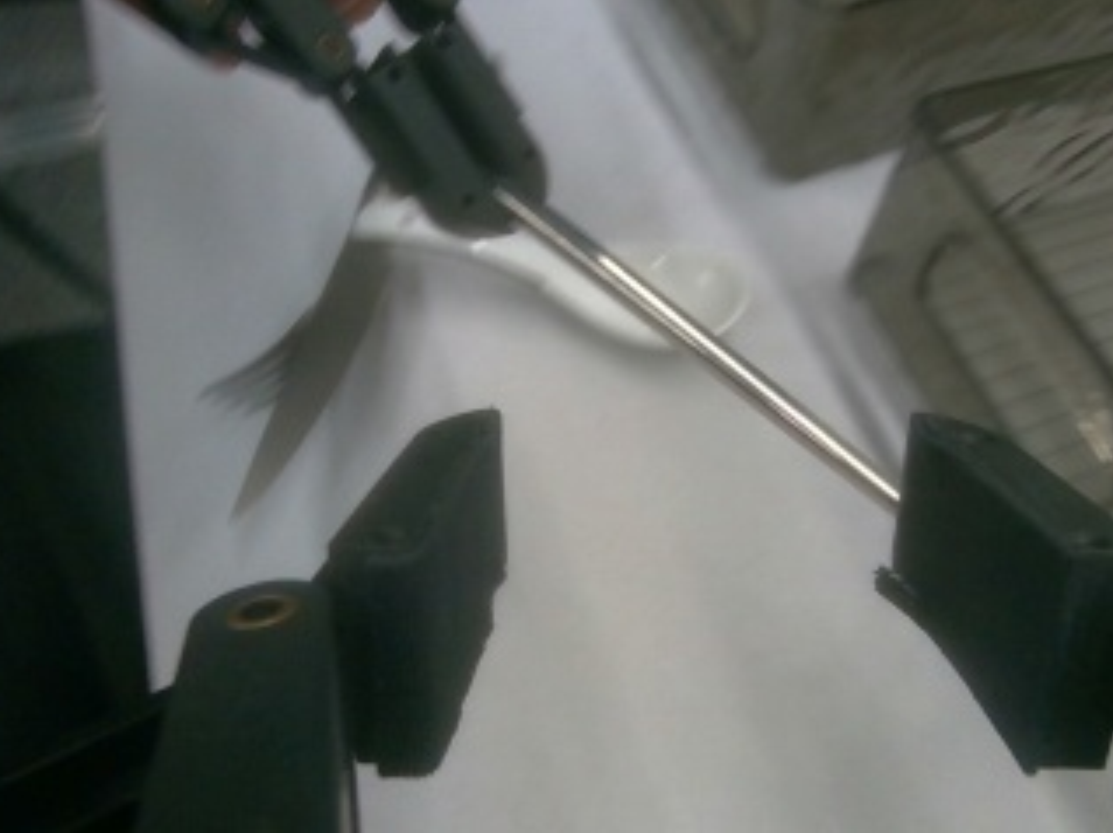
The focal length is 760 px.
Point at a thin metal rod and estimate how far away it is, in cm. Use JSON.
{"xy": [558, 232], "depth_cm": 16.1}
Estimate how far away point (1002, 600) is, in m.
0.077
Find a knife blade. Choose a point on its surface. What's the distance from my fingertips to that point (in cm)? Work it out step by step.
Where the fingertips would meet: pixel (692, 457), depth ≈ 11.2 cm
Knife blade: pixel (327, 344), depth ≈ 25.3 cm
Forward = object depth − fingertip depth = 25.3 − 11.2 = 14.1 cm
Right of the fingertips ≈ -11.0 cm
Down from the fingertips ≈ -2.9 cm
Straight-line distance = √(forward² + right² + down²) = √(14.1² + (-11.0)² + (-2.9)²) = 18.1 cm
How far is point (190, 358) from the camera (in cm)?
25.2
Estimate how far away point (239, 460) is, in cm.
23.7
